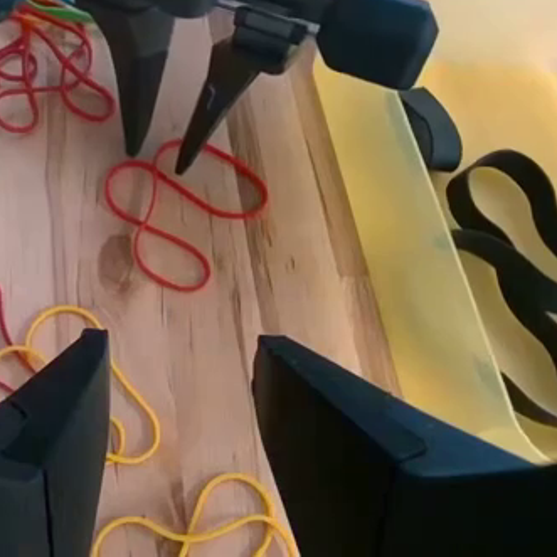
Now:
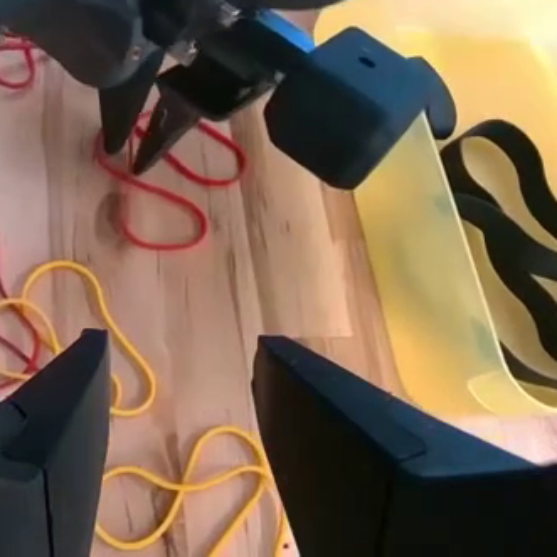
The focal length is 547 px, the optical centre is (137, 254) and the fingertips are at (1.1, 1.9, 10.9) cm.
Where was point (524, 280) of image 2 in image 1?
[540, 318]
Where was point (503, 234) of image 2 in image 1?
[517, 272]
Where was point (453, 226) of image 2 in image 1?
[451, 259]
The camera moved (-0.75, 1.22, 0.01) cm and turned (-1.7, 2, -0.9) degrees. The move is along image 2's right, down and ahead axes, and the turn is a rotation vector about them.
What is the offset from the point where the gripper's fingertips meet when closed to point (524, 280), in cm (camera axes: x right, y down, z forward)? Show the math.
In image 1: (540, 318)
Lens distortion: small
Without the rotation = (540, 318) rotated by (1.7, -2, 0.9) degrees = (509, 306)
Parallax in y = 306 − 280 = 26 px
Pixels from centre = 306 − 254 = 52 px
Depth = (focal length × move down − pixels from centre × move ahead) ÷ parallax = (547 × 1.22 − 52 × 0.01) ÷ 26 = (667.34 − 0.52) ÷ 26 = 666.82 ÷ 26 = 25.6 cm
Right of the camera ≈ 18.3 cm
Down from the camera ≈ 1.2 cm
Offset = (right, down, depth) − fingertips = (18.3, 1.2, 25.6) − (1.1, 1.9, 10.9) = (17.2, -0.7, 14.7) cm
Would closing now pinch that exact spot? no
